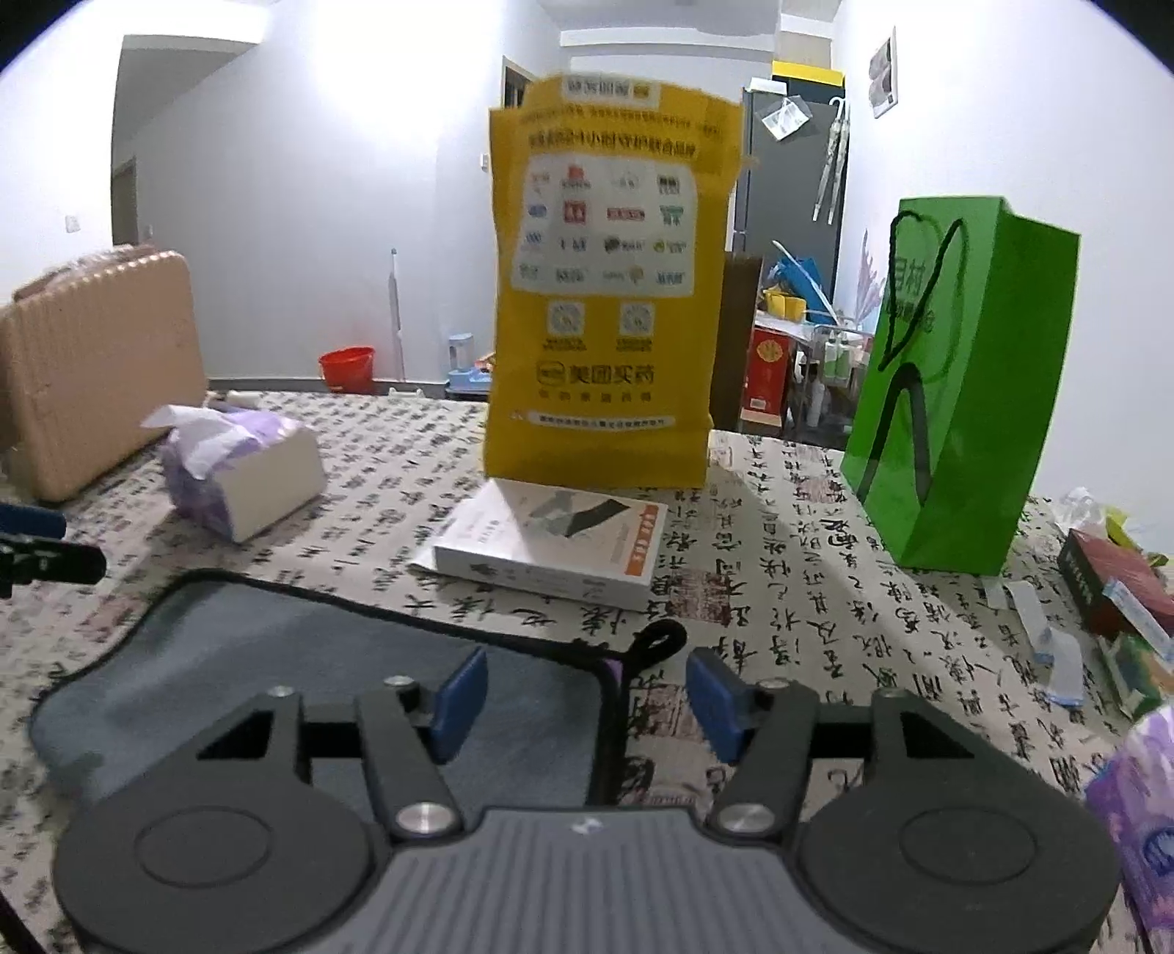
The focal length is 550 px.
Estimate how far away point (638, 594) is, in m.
0.296
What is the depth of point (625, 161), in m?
0.275
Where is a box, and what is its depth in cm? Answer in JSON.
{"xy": [556, 541], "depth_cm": 32.3}
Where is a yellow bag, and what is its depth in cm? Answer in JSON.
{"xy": [613, 173], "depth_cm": 27.7}
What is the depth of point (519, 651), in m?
0.264
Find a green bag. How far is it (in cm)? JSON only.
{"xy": [972, 336], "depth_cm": 26.1}
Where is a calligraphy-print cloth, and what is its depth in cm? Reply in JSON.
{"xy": [776, 571], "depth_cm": 34.2}
